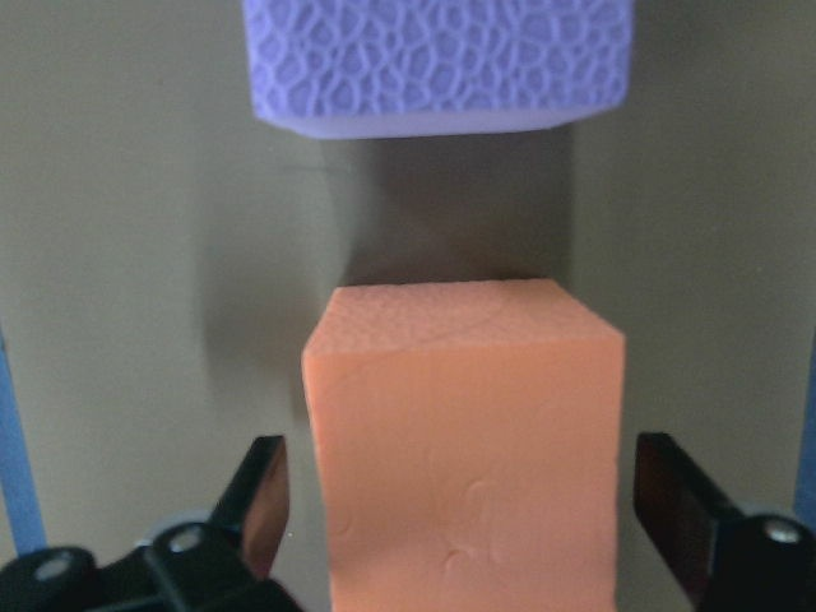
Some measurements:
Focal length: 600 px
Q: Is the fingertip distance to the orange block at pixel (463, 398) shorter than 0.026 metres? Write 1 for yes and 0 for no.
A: 0
